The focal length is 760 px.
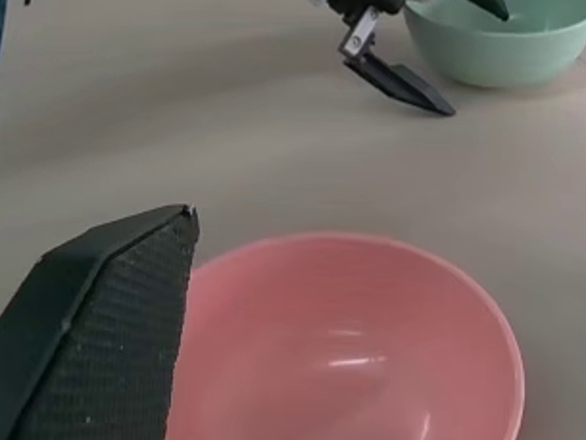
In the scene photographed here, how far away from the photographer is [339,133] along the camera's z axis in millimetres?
442

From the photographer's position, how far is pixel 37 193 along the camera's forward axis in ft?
1.367

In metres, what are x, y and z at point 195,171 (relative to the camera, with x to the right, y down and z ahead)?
(-0.052, -0.027, 0.421)

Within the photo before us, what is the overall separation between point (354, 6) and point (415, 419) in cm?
23.0

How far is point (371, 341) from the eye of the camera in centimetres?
31.2

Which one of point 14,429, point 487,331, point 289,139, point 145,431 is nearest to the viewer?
point 14,429

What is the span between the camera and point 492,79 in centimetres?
46.4

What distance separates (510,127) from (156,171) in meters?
0.206

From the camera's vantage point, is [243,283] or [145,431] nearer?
[145,431]

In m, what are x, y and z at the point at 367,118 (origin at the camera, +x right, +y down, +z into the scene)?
(0.046, -0.062, 0.454)

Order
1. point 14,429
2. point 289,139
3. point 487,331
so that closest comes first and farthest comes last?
point 14,429, point 487,331, point 289,139

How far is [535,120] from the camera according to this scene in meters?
0.448

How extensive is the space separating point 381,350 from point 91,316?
0.246m

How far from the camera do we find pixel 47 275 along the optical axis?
79 millimetres

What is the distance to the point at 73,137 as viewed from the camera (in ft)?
1.488

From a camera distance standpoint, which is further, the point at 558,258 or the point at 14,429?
the point at 558,258

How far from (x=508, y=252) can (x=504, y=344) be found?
0.328ft

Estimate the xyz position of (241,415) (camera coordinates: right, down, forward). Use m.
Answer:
(-0.018, 0.073, 0.296)

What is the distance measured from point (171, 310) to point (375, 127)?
1.187 feet

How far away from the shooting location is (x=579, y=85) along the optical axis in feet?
1.570

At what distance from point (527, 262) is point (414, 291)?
8.0 centimetres

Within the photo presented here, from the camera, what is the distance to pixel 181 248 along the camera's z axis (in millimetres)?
98

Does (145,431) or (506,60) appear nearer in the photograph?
(145,431)
